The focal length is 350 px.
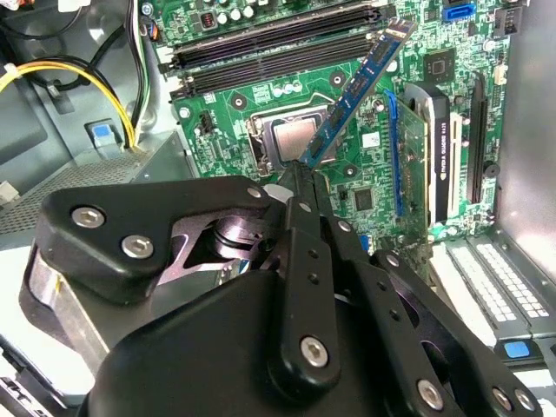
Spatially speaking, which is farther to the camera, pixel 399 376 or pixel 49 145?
pixel 49 145

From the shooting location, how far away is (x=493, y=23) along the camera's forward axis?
22.8 centimetres

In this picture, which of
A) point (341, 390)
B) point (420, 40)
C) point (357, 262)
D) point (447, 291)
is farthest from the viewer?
point (447, 291)

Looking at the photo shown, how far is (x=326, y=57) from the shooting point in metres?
0.241

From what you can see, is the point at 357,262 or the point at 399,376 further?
the point at 357,262

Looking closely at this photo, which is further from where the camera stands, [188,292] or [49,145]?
[49,145]

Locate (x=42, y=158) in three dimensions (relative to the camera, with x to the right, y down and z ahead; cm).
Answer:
(-18.3, -3.7, 26.6)

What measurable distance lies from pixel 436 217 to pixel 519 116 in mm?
101

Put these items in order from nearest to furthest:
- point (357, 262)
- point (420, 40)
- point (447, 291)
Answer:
point (357, 262) < point (420, 40) < point (447, 291)

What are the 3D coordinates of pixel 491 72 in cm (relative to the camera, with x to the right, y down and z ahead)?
(15.4, -9.6, 24.4)

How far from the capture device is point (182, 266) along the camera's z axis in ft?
0.334

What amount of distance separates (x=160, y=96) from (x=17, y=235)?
14.6 cm

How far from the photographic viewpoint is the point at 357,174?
0.950 feet

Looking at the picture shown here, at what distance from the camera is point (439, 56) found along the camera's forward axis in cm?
24.0

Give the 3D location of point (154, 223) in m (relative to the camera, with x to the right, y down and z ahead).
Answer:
(-0.029, 0.004, 0.082)

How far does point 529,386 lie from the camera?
0.196 meters

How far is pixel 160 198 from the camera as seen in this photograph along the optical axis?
0.300ft

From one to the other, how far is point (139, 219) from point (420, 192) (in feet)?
0.630

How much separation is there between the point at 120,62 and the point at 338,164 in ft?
0.615

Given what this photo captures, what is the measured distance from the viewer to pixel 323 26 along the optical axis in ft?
0.756

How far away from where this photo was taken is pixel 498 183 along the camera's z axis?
29.0 cm

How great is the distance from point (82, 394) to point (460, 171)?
312mm

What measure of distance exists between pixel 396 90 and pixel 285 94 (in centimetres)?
8.2
